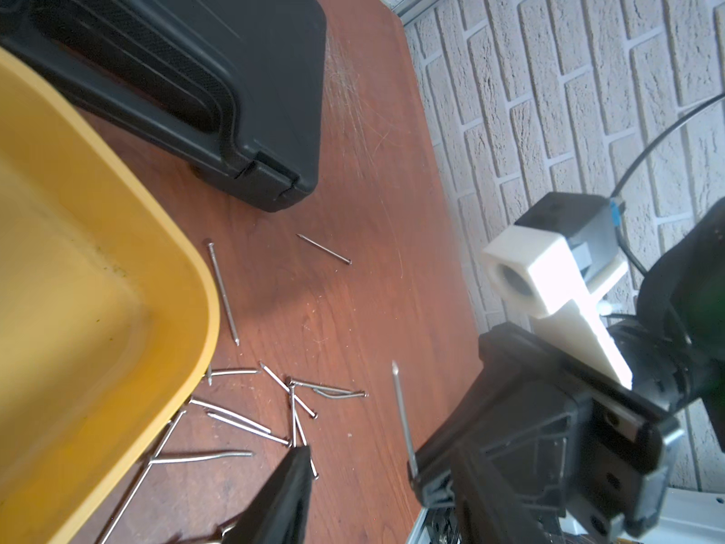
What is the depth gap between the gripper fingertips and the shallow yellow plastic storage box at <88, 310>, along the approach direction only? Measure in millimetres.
The shallow yellow plastic storage box at <88, 310> is 79 millimetres ahead.
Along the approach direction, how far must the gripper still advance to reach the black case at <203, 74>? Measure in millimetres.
154 millimetres forward.
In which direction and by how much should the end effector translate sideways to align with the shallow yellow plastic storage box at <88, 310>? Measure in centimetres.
It comes to 16.1 centimetres left.
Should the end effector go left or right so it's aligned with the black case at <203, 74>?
From what I can see, left.
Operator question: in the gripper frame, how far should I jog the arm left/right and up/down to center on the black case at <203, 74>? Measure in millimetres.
To center the black case at <203, 74> on the tool axis, the gripper moves 109 millimetres left and 109 millimetres up.
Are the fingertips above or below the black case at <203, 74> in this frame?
The fingertips appear below the black case at <203, 74> in the frame.
